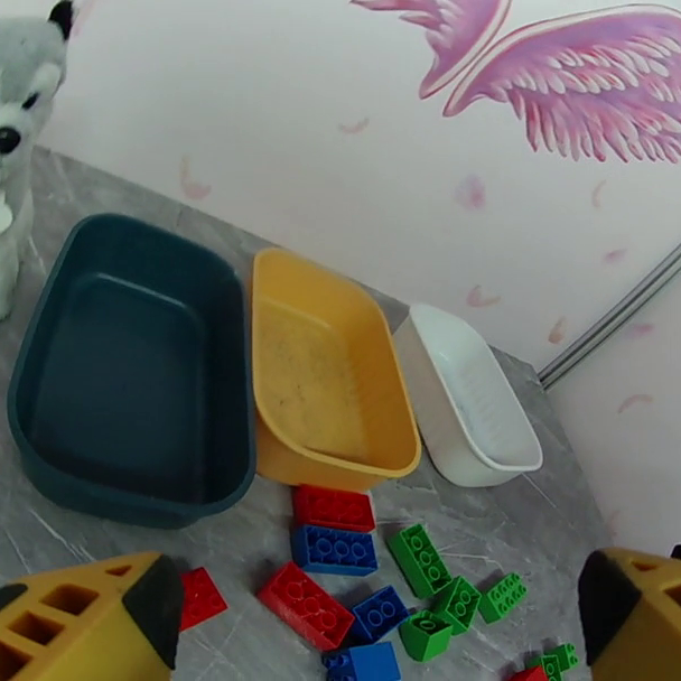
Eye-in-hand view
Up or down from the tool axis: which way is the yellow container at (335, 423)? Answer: Down
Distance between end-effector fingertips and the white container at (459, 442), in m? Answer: About 0.404 metres
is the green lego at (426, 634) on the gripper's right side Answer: Yes
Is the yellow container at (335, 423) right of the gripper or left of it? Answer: Left
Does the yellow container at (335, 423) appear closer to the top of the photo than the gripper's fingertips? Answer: Yes
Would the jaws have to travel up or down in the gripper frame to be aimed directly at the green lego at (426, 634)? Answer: Down
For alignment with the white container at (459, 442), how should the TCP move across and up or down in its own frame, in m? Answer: Right: 0.079 metres, then down: 0.223 metres
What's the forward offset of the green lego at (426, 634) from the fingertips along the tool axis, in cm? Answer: About 12.1 centimetres
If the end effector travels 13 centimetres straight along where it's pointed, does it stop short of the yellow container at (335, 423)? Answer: Yes
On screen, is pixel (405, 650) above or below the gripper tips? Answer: Below
